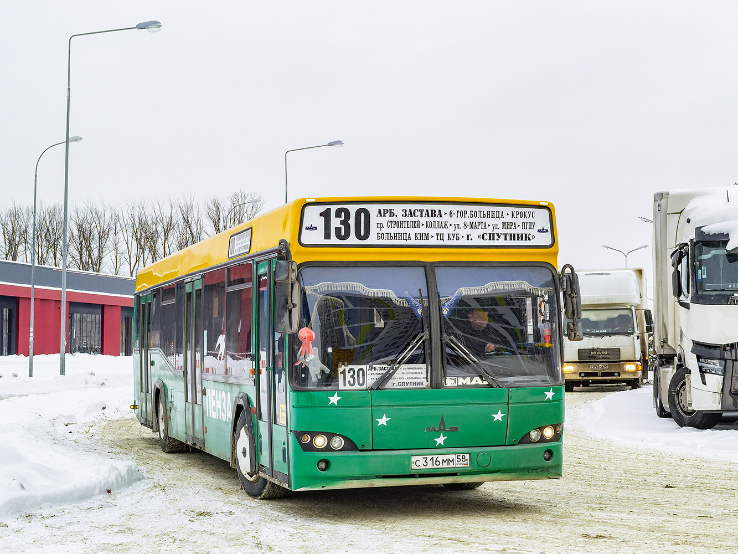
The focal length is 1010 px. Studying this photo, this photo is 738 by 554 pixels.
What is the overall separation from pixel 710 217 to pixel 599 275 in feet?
41.9

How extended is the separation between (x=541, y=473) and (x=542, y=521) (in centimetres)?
51

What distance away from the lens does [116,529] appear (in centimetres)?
799

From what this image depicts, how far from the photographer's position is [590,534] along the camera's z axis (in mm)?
7560

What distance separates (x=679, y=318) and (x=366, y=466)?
9492 millimetres

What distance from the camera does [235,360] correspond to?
10128 millimetres

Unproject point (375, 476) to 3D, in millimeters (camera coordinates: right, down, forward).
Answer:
(50, 1618, 8195)

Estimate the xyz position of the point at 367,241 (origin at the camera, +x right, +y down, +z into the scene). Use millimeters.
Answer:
(-14, -300, 8618)

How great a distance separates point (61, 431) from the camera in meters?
16.7

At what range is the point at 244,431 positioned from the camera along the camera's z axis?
980cm

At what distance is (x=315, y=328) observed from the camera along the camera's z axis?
8.29 meters

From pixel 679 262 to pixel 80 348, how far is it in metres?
46.2

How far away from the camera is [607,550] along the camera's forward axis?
692 centimetres

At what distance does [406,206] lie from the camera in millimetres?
8825

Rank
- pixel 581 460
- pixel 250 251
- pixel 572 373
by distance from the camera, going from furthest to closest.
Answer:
1. pixel 572 373
2. pixel 581 460
3. pixel 250 251

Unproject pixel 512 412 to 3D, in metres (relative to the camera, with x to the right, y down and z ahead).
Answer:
(1.21, 1.14, 8.47)

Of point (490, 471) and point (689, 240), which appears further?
point (689, 240)

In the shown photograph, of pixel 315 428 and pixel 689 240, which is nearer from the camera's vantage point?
pixel 315 428

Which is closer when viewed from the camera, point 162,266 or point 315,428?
point 315,428

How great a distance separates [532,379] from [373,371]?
1.40 metres

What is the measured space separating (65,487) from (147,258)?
228 feet

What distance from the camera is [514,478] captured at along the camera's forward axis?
852 cm

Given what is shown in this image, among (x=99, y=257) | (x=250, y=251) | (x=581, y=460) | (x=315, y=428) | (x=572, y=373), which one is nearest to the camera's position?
(x=315, y=428)
